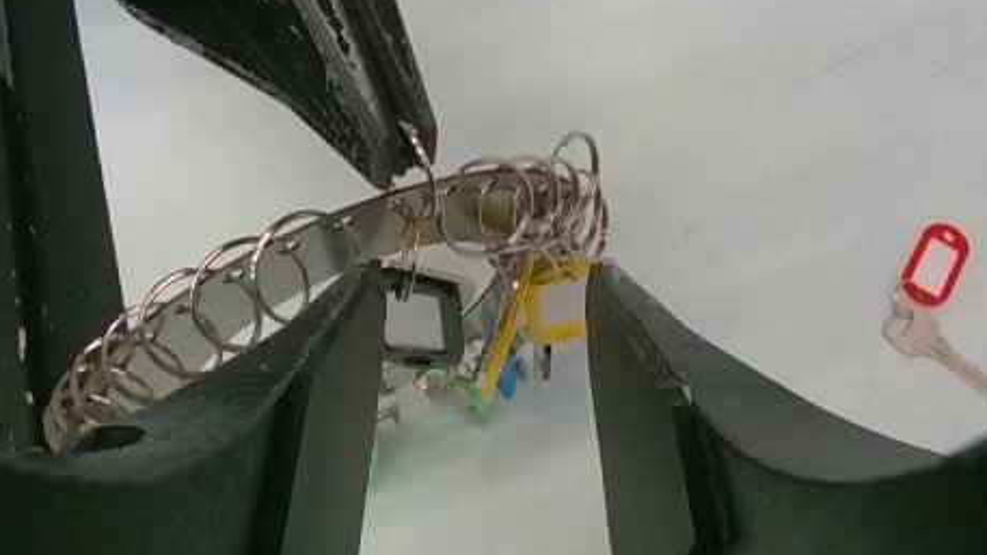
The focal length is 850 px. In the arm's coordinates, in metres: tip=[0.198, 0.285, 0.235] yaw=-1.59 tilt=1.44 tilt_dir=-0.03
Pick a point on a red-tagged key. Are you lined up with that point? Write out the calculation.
Red-tagged key: at (936, 266)
Going straight down, the gripper lands at: (453, 517)
Gap right in the picture ~ 0.228 m
Gap up in the picture ~ 0.113 m
Picture right, in the arm's axes = (cos(yaw), sin(yaw)) = (cos(-1.59), sin(-1.59)) = (-0.019, -1.000)
Picture up, in the arm's axes = (-sin(yaw), cos(yaw)) = (1.000, -0.019)
Move = gap right * picture right + gap up * picture up = 0.228 * (-0.019, -1.000) + 0.113 * (1.000, -0.019) = (0.109, -0.230) m
New position = tip + move = (0.198, 0.285) + (0.109, -0.230) = (0.307, 0.055) m
Length of the move = sqrt(0.109**2 + (-0.230)**2) = 0.255 m
Lined up (within 0.02 m)? 0.255 >= 0.02, so no
